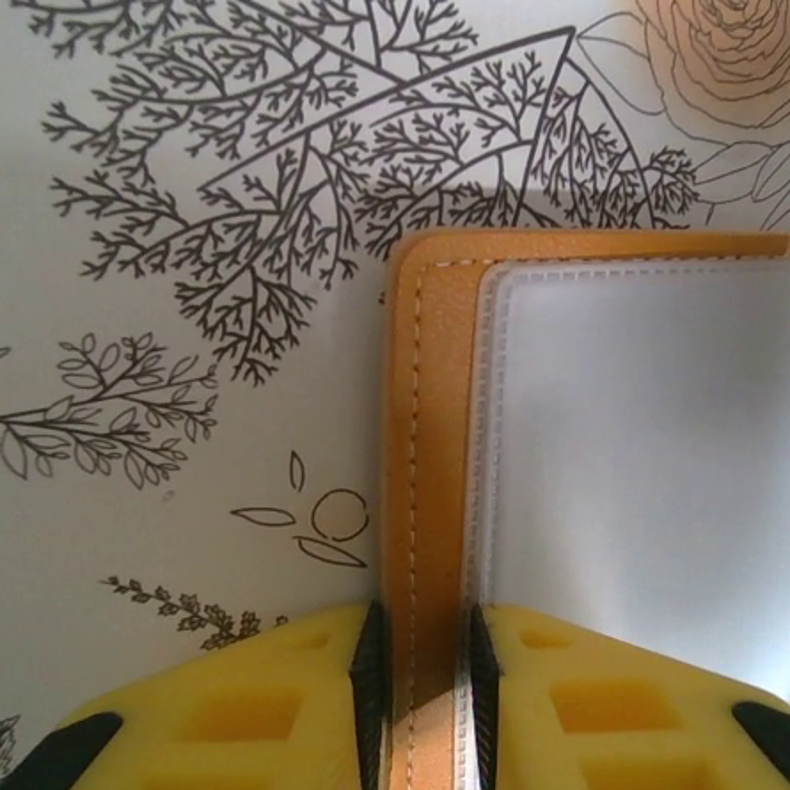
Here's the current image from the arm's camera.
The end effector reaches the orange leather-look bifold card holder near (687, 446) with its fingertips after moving 3.9 cm to the right, 1.9 cm up and 1.8 cm forward.
